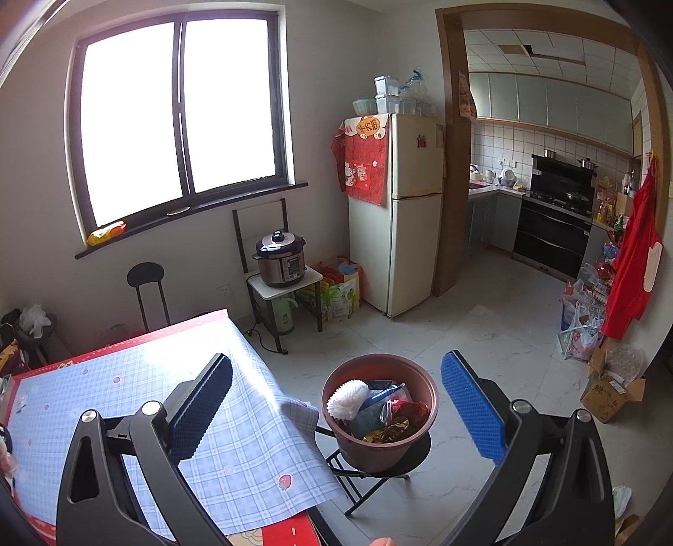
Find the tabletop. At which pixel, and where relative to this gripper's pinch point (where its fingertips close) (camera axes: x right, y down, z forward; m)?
[125,390], offset (-0.550, 0.256, 0.336)

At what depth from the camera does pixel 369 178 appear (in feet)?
4.977

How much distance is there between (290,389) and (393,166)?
1378mm

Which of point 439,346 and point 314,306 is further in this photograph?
point 314,306

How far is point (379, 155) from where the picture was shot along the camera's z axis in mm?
1378

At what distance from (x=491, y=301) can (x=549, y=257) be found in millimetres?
1204

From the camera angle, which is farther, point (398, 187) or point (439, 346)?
point (439, 346)

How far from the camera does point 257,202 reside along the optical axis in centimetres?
154.2

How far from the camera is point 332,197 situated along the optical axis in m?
1.863

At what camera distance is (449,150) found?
150.3 centimetres

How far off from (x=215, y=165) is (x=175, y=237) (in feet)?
1.753

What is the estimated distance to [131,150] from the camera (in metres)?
1.020

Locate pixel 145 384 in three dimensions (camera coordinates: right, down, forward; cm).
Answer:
(-48.9, 27.1, 49.5)

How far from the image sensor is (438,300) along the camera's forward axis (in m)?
2.002

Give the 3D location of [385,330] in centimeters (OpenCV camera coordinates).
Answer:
(34.5, 35.0, 174.1)

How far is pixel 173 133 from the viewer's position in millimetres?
1145

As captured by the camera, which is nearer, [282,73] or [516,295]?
[282,73]

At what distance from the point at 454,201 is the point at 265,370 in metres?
1.733

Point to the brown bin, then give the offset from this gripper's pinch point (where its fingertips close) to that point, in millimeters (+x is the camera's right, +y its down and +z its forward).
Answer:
(380,410), offset (102, 258, 396)
